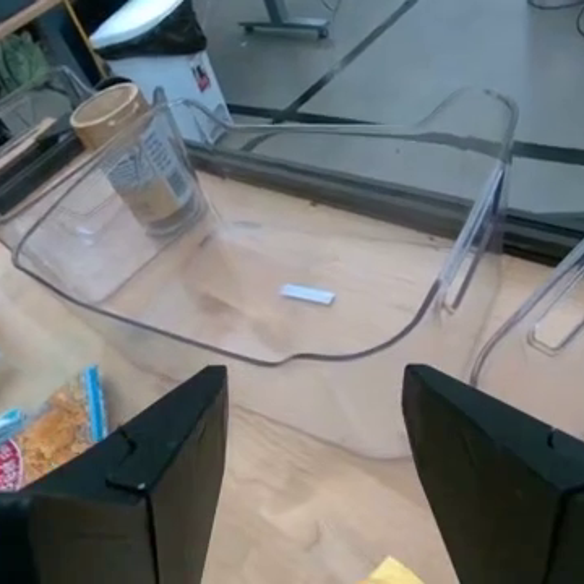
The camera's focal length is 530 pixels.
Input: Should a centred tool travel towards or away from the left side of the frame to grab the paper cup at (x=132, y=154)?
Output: towards
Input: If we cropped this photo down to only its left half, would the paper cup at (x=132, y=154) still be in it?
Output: yes
